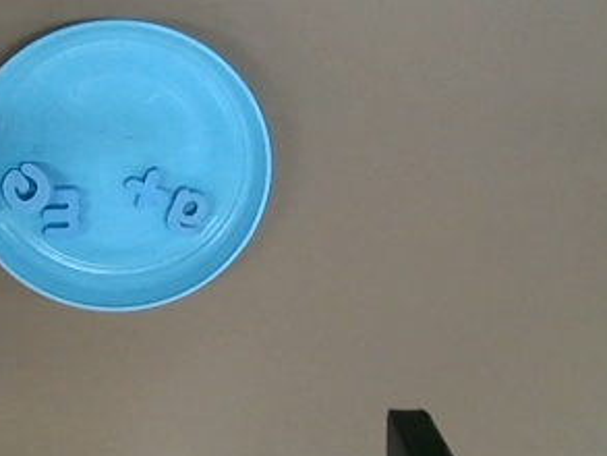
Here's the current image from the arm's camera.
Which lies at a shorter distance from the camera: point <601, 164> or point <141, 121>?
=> point <141, 121>
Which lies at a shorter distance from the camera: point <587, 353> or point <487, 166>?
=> point <487, 166>
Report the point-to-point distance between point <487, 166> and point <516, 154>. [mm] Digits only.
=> 22
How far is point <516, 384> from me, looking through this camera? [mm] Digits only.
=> 669
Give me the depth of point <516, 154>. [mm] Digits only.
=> 584
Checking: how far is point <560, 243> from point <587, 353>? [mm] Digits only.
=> 104
